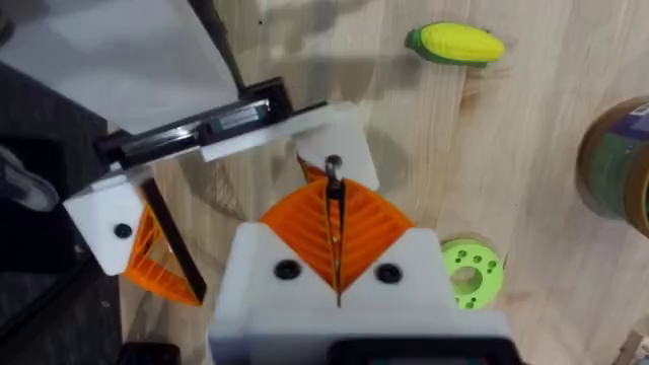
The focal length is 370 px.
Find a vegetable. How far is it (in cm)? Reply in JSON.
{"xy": [456, 44], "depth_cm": 33.7}
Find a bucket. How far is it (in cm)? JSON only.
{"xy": [621, 156], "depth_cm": 34.1}
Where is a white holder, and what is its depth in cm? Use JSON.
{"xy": [350, 126], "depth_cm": 20.6}
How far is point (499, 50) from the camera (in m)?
0.343
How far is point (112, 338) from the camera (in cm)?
142.6
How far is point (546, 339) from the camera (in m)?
0.472
